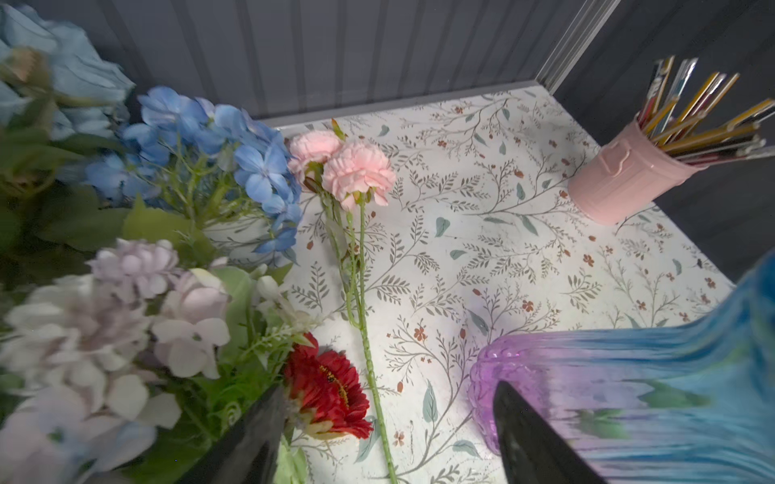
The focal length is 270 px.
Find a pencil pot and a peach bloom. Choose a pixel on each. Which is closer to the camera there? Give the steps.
Pencil pot: at (631, 172), depth ≈ 34.1 cm
Peach bloom: at (356, 170), depth ≈ 27.4 cm
Comparison: 27.4 < 34.1
Closer to the camera: peach bloom
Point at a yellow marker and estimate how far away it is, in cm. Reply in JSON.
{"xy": [706, 138], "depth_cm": 28.2}
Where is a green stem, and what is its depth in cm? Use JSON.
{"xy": [361, 202], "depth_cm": 29.3}
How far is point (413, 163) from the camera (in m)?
0.390
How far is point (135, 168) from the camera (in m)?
0.239
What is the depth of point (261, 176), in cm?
22.4
